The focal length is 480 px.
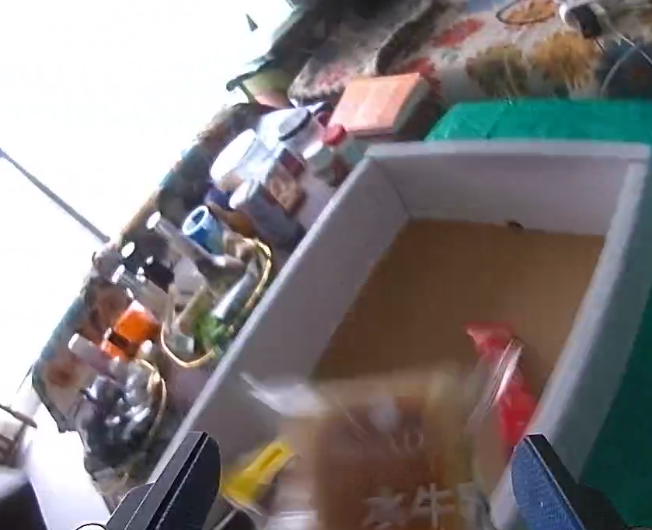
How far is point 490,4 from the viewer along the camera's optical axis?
104.0cm

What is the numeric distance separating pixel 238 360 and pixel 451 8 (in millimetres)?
1133

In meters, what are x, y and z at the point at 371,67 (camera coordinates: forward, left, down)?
(1.068, -0.099, -0.468)

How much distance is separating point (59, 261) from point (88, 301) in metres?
1.941

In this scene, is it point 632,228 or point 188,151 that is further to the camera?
point 188,151

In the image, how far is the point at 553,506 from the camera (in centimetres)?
8.1

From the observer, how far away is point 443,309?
0.456 meters

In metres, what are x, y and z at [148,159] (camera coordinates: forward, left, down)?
(2.964, 1.165, -0.704)

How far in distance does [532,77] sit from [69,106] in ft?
8.865

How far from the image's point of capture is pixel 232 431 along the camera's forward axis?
1.502ft

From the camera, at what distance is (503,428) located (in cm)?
32.3

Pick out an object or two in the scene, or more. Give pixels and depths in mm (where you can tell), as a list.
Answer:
- bagged bread [399, 468]
- red packet [500, 367]: 357 mm
- box [625, 282]: 276 mm

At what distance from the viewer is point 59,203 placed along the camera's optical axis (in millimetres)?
2665

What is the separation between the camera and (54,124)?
253.2cm

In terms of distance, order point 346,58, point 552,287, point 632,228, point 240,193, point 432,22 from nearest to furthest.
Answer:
point 632,228, point 552,287, point 240,193, point 432,22, point 346,58

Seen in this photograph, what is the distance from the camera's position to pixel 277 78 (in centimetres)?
144.8

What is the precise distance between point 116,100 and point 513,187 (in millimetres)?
2917

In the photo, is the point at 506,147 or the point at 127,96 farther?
the point at 127,96
